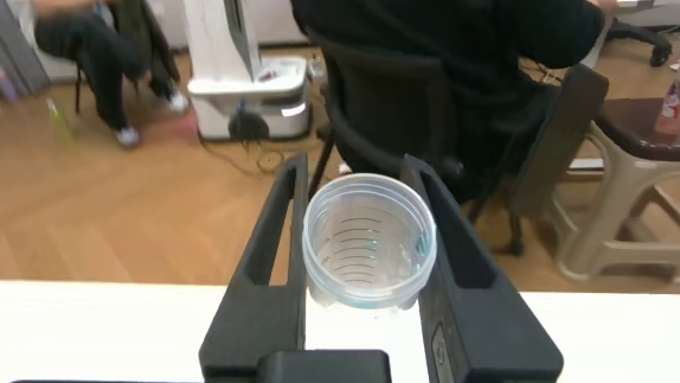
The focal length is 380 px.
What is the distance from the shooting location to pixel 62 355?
34.0 cm

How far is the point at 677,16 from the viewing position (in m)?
2.820

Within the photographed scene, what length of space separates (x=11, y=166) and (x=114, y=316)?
204.9 centimetres

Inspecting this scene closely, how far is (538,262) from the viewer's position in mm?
1311

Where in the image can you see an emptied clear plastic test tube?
(369, 242)

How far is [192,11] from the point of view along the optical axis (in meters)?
1.586

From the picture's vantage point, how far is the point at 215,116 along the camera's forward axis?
1.842 metres

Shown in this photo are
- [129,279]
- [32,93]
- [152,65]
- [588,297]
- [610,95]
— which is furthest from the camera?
[32,93]

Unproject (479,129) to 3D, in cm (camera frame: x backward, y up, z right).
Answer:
(-77.4, 12.3, 27.7)

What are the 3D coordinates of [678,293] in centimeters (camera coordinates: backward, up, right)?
(-118.3, -30.1, 99.9)

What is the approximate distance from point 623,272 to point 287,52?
256.3cm

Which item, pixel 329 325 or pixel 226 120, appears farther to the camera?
pixel 226 120

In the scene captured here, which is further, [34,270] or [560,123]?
[34,270]

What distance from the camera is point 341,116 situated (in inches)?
40.60

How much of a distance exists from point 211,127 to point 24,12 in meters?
0.963

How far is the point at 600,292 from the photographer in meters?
1.206

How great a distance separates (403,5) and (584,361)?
56.7 cm

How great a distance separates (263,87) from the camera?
1772 mm
